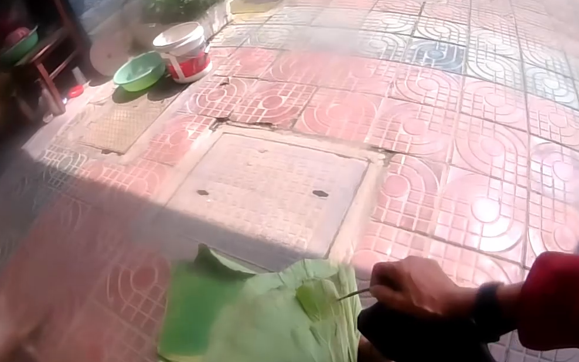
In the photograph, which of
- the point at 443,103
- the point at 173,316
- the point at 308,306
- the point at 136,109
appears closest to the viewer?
the point at 308,306

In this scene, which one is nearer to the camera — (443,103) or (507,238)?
(507,238)

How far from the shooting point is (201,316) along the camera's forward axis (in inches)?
38.19

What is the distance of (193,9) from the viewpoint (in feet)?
7.052

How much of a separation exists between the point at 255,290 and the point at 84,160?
1318 mm

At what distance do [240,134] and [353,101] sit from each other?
51.4 centimetres

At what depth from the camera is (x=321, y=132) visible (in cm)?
146.1

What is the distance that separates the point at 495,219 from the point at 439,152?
0.338m

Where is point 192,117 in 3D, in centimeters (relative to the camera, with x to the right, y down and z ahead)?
(-47.2, -32.4, 172.6)

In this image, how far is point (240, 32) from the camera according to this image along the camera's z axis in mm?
2412

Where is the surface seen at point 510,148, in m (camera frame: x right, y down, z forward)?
(0.908, -0.159, 1.277)

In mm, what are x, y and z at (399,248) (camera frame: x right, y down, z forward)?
(336, 196, 1046)

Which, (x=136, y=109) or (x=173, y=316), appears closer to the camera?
(x=173, y=316)

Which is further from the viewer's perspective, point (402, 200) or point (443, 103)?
point (443, 103)

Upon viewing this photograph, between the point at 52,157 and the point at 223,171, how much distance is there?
4.102 ft

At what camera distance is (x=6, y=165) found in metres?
1.988

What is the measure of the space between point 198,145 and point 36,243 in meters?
0.912

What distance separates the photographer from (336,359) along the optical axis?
2.467 feet

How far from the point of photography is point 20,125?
2.050m

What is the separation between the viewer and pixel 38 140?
6.569ft

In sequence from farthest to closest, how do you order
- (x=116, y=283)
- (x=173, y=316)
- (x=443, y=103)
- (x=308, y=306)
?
(x=443, y=103)
(x=116, y=283)
(x=173, y=316)
(x=308, y=306)

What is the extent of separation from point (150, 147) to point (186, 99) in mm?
372

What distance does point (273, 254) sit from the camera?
109.2 cm
